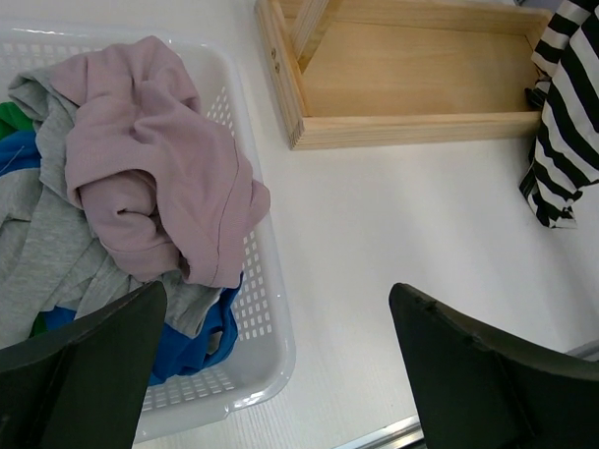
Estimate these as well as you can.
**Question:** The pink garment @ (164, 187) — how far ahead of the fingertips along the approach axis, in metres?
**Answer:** 0.103 m more.

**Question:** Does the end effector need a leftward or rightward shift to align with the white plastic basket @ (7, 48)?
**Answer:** Left, as far as I can tell.

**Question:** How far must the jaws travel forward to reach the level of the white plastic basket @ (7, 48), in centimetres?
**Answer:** About 25.8 cm.

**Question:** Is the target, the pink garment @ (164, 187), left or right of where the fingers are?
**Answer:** Left, judging by the image.

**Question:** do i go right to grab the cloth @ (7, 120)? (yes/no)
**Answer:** no

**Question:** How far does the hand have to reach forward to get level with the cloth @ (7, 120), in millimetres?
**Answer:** 215 mm.

